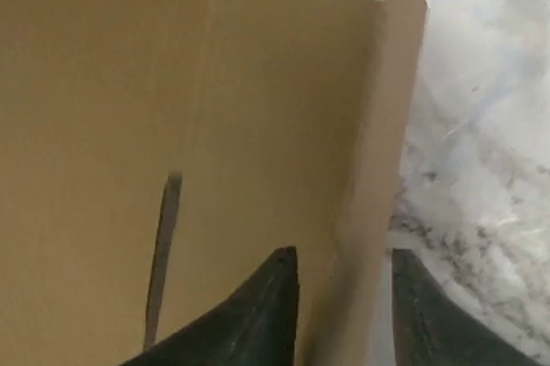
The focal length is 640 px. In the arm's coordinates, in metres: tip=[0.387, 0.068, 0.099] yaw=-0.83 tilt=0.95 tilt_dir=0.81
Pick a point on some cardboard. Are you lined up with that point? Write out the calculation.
Cardboard: at (59, 47)
Going straight down, the gripper lands at: (378, 253)
Gap right in the picture: about -0.120 m
Gap up in the picture: about 0.078 m
Picture right, in the arm's axes = (cos(yaw), sin(yaw)) = (cos(-0.83), sin(-0.83)) = (0.675, -0.738)
Picture up, in the arm's axes = (-sin(yaw), cos(yaw)) = (0.738, 0.675)
Move = gap right * picture right + gap up * picture up = -0.120 * (0.675, -0.738) + 0.078 * (0.738, 0.675) = (-0.023, 0.141) m
New position = tip + move = (0.387, 0.068) + (-0.023, 0.141) = (0.364, 0.209) m
Distance to move = sqrt((-0.023)^2 + 0.141^2) = 0.143 m
Lined up (within 0.02 m)? 0.143 >= 0.02, so no
